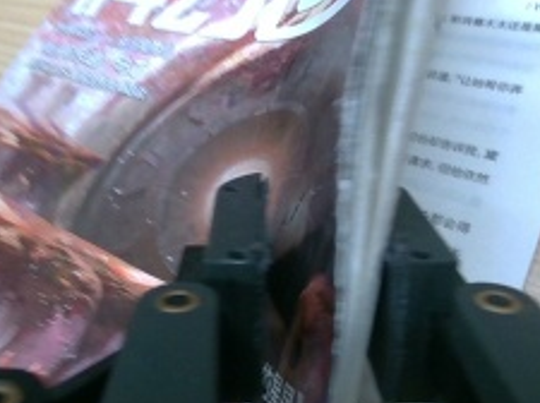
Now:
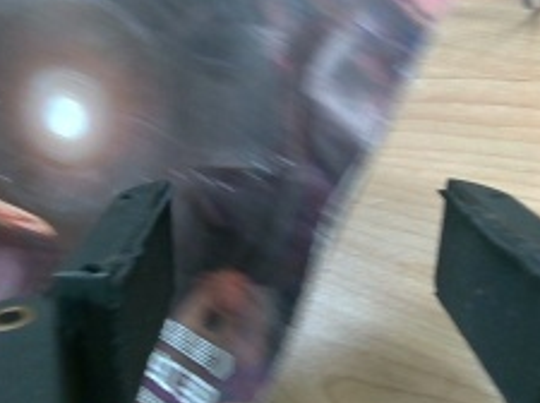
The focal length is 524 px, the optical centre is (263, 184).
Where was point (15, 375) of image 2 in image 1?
on the gripper
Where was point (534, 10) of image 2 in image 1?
out of view
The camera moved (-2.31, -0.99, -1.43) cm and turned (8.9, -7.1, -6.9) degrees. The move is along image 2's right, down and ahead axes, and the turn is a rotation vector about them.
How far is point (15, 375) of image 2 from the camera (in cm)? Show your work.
Match in image 1: it moves with the camera, so can't triangulate
Depth ≈ 5.8 cm
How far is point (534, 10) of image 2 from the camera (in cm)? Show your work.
Match in image 1: out of view, so can't triangulate
Depth ≈ 21.3 cm
